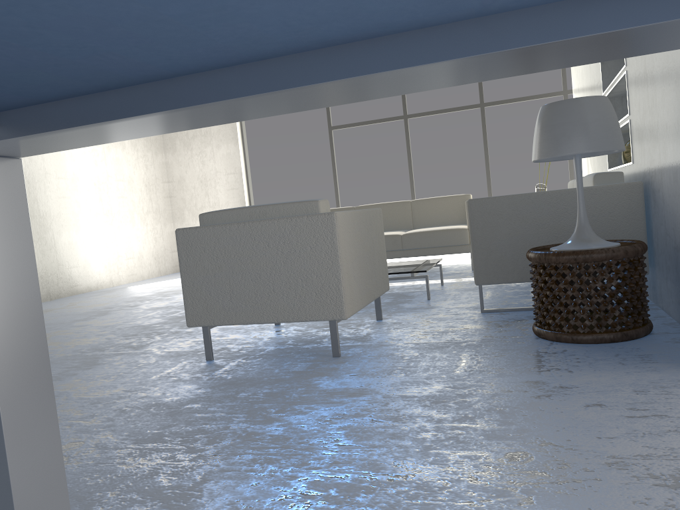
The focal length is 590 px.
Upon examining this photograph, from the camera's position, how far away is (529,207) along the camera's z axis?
2.88m

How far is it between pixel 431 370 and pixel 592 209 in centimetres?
129

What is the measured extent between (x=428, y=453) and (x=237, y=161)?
282 inches

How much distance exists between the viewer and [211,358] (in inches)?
102

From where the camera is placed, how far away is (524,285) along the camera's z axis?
382cm

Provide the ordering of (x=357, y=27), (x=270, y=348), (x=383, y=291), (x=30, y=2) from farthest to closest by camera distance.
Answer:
1. (x=383, y=291)
2. (x=270, y=348)
3. (x=357, y=27)
4. (x=30, y=2)

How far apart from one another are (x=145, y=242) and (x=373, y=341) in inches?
235

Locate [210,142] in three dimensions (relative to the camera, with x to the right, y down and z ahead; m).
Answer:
(-1.80, -1.57, 8.21)

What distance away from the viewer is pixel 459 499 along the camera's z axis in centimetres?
115

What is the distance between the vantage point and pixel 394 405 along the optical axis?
1.75 m

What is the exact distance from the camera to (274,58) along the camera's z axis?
0.64m

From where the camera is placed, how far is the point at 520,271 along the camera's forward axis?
2918 mm

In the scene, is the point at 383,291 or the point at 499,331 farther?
the point at 383,291

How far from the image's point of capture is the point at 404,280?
4776mm

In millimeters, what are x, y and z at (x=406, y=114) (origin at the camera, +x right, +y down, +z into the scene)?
(854, -1797, 7535)

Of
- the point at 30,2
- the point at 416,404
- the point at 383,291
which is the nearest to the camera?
the point at 30,2

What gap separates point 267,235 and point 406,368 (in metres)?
0.79

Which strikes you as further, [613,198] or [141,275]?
[141,275]

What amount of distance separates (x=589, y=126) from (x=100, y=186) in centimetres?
626

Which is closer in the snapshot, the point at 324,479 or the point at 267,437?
the point at 324,479

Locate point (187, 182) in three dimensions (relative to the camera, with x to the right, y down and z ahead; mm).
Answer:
(-2169, -1035, 8381)

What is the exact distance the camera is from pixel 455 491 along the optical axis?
1187 millimetres

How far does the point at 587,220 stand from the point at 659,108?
1.86 feet
